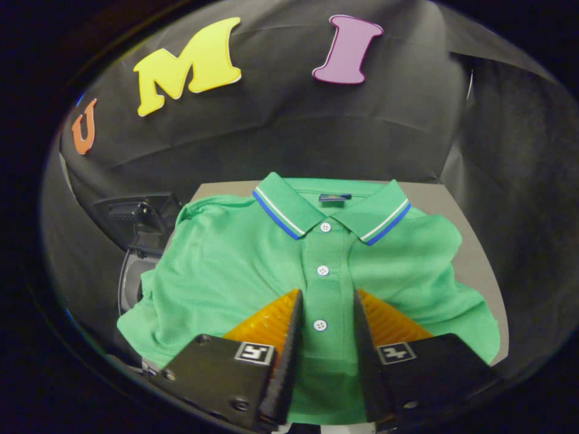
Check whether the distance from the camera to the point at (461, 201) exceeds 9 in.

yep

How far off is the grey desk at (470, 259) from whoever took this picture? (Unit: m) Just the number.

0.132

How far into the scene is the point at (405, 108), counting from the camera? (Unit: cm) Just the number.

38.4

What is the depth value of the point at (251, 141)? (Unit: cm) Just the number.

55.7

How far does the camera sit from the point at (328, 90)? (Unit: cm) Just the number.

41.7

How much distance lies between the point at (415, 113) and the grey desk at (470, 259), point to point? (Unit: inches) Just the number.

19.2

